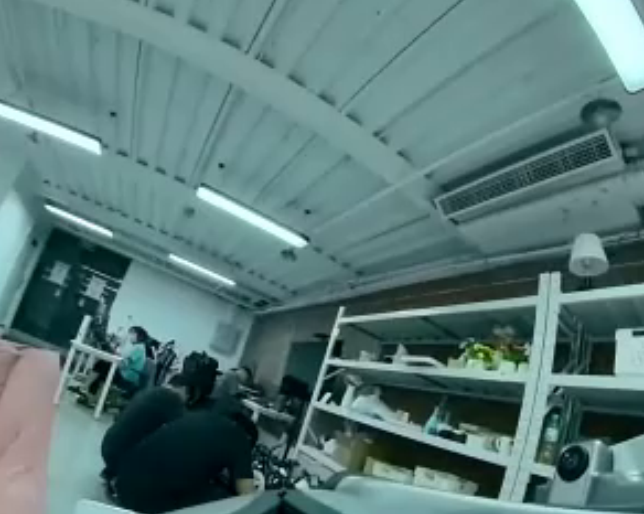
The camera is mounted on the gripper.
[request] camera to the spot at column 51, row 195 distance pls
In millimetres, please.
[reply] 4455 millimetres
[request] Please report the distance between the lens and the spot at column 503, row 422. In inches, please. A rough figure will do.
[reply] 79 inches
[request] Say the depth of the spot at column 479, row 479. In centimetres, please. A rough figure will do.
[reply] 188 centimetres
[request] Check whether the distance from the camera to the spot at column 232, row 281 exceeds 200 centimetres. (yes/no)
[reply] yes
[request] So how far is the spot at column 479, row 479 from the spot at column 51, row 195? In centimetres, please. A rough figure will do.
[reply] 657 centimetres
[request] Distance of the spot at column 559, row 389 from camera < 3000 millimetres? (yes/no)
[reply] yes
